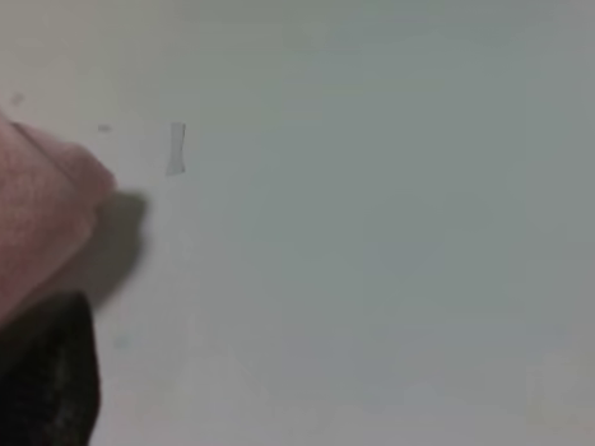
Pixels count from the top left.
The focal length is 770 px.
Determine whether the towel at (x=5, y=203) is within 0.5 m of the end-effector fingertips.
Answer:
yes
